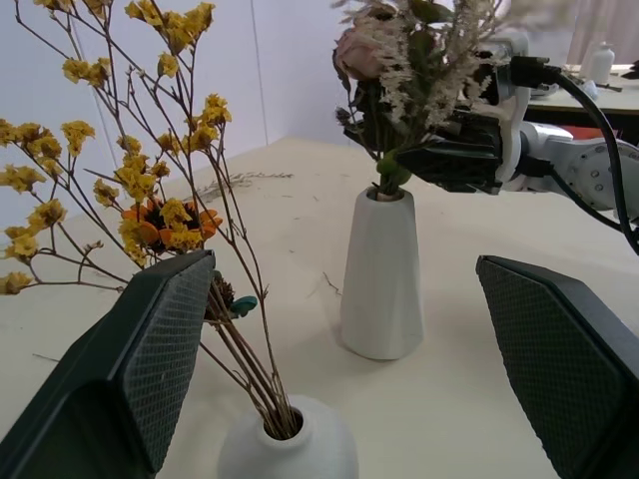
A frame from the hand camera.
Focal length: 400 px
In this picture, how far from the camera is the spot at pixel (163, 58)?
approx. 12.9 cm
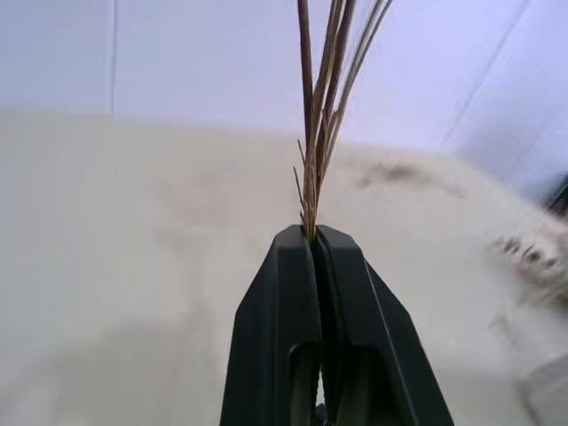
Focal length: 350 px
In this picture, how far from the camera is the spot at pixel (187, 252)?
approx. 30.8 cm
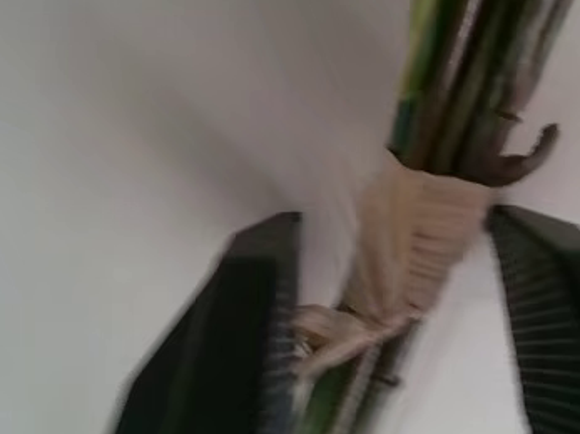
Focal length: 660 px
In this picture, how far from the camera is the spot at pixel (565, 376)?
approx. 7.1 cm
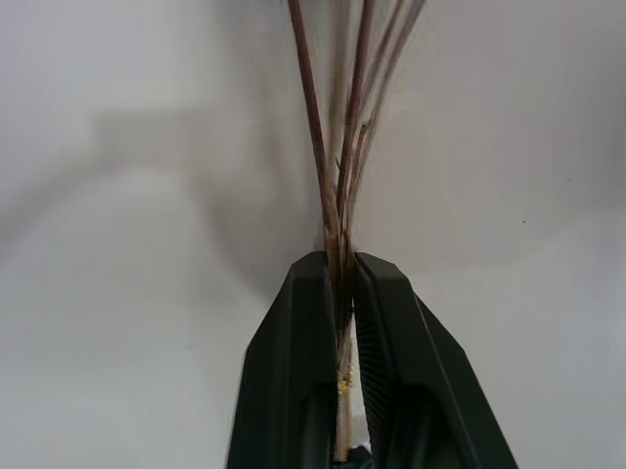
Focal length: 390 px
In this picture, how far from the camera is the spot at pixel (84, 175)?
approx. 10.1 cm
